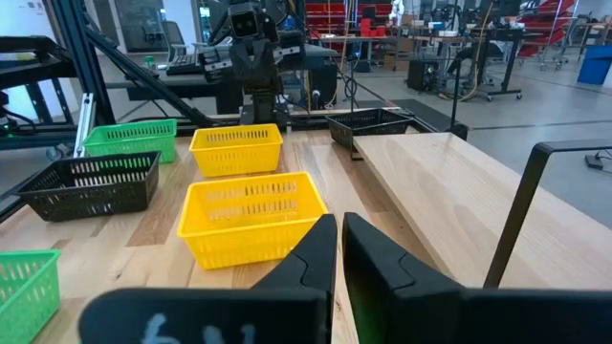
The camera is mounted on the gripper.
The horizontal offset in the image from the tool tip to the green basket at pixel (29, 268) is 27.6cm to the left.
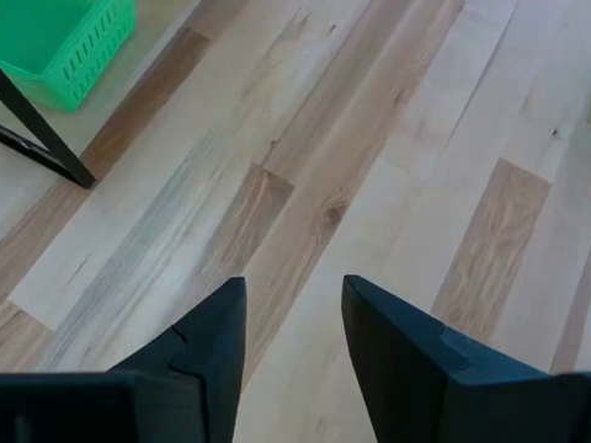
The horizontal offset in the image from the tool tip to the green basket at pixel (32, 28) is 19.2cm to the left.
